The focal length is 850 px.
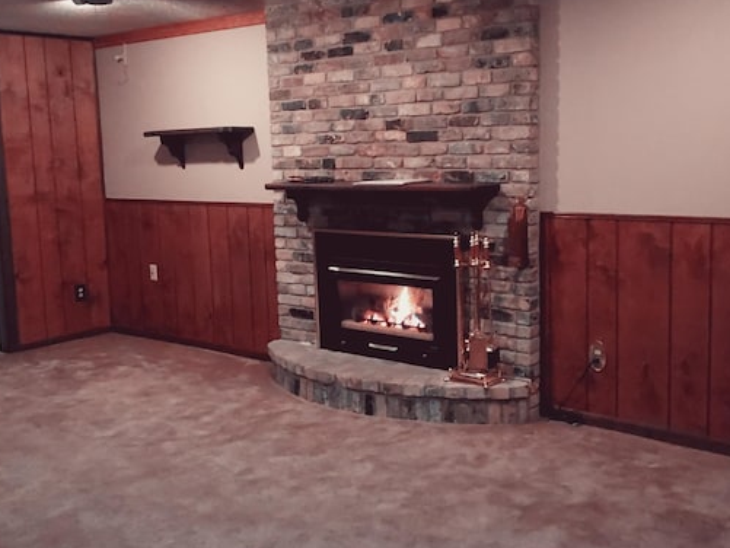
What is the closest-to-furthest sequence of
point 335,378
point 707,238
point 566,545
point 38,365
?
point 566,545 → point 707,238 → point 335,378 → point 38,365

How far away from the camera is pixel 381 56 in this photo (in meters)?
4.37

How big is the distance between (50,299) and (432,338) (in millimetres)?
3081

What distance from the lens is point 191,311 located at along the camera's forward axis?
18.9ft

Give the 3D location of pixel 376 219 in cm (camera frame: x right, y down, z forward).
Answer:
(6, -29, 449)

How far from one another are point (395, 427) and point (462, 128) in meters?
1.48

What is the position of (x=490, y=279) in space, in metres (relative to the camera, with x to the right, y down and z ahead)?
(0.61, 0.02, 4.12)

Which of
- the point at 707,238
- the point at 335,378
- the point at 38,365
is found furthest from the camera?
the point at 38,365

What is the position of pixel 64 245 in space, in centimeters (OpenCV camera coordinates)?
(-214, -20, 607)

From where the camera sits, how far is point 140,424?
420cm

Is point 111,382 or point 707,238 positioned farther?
point 111,382

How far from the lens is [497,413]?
3992 mm

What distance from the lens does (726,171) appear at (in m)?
3.46

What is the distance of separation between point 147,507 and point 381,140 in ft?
7.19

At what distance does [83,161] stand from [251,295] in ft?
5.82

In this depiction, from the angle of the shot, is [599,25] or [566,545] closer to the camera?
[566,545]

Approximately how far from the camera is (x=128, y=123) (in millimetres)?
5976

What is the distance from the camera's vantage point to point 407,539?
9.47ft

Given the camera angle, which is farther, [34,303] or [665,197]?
[34,303]

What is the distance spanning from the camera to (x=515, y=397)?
3961 mm

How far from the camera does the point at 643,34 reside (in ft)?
11.9

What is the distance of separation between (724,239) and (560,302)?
825 millimetres

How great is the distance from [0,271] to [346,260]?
8.58ft
